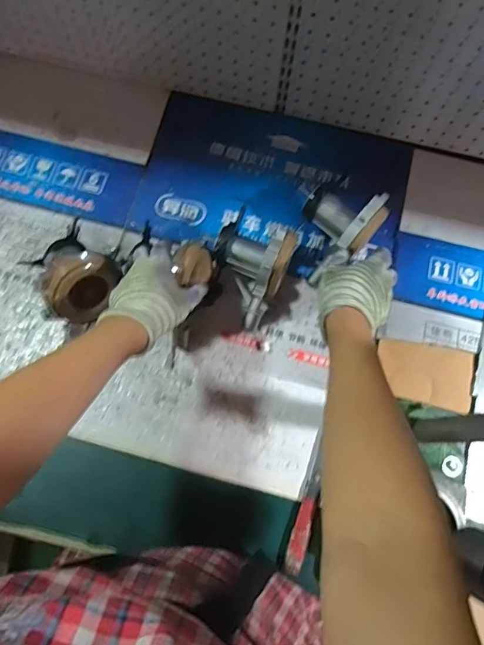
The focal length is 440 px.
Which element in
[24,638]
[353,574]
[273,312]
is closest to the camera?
[24,638]

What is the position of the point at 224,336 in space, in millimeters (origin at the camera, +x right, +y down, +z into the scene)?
(-26, 21, 671)

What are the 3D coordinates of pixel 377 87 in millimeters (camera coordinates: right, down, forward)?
(205, -355, 672)

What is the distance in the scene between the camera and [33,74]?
0.765 meters

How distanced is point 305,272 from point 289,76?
0.996 feet

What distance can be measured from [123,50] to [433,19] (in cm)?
46.4

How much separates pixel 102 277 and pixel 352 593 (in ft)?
1.510

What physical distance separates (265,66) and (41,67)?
1.283ft

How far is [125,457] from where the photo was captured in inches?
24.70

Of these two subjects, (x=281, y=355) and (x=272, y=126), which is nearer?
(x=281, y=355)

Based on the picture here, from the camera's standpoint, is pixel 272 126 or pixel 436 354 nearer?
pixel 436 354

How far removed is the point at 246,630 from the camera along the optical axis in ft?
1.233

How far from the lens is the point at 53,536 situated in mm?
597

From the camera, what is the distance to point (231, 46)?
2.172 feet

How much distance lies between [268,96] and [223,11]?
0.487ft

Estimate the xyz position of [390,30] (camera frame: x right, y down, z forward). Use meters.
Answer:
(0.196, -0.385, 0.586)

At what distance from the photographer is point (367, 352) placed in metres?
0.402

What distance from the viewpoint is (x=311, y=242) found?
2.344 ft

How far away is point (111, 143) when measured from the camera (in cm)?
75.8

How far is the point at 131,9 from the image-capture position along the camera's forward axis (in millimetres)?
634

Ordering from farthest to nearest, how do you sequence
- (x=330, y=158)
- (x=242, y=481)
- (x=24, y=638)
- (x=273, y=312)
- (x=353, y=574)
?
(x=330, y=158) → (x=273, y=312) → (x=242, y=481) → (x=353, y=574) → (x=24, y=638)

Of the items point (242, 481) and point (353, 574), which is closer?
point (353, 574)

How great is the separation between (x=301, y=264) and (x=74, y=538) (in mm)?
512
